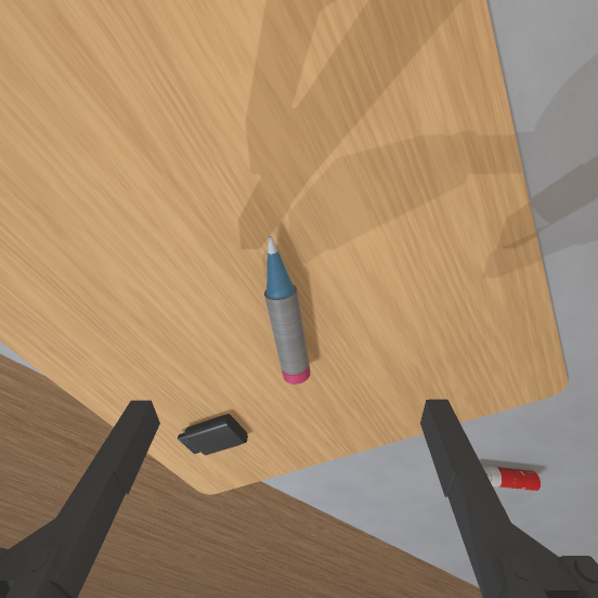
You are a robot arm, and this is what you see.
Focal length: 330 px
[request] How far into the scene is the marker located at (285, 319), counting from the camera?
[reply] 17.2 cm from the camera.
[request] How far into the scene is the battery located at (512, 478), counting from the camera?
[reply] 25.3 cm from the camera.
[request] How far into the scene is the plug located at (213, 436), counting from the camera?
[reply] 23.9 cm from the camera.
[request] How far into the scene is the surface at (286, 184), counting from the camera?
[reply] 15.2 cm from the camera.
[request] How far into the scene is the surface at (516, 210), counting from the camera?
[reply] 15.4 cm from the camera.
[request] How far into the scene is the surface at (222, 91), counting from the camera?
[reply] 13.4 cm from the camera.
